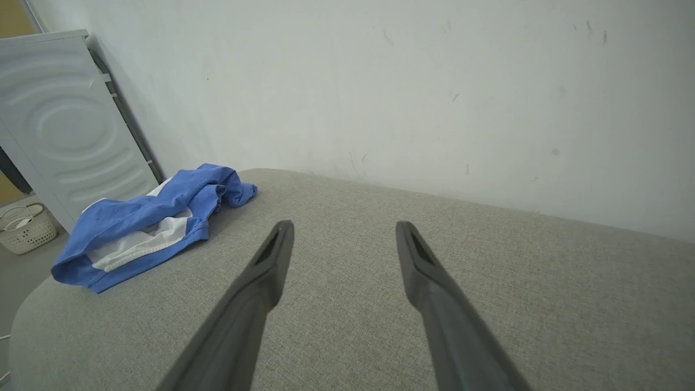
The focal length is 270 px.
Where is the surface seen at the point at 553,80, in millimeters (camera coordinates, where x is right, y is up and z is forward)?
(279, 155, 351)

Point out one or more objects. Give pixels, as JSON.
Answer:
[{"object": "pale basket", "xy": [25, 231]}]

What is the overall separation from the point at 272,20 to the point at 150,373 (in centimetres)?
64.4

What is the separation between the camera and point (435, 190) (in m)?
0.55

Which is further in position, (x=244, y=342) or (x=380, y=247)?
(x=380, y=247)

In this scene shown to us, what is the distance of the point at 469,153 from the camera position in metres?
0.47

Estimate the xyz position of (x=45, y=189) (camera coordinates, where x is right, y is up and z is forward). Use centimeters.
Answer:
(-149.5, 2.8, 126.9)

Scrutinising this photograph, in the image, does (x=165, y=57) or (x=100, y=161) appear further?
(x=100, y=161)

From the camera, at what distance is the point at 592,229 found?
29.8 cm

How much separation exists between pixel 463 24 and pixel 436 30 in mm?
39

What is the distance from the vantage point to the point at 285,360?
0.21 meters

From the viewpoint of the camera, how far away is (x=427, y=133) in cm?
49.7

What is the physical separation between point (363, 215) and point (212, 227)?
0.23 meters

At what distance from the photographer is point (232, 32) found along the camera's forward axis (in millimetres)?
671

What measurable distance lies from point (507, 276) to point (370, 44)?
431mm

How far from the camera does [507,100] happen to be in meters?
0.40

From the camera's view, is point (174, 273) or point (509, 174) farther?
point (509, 174)

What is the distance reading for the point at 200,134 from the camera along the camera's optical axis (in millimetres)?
1071
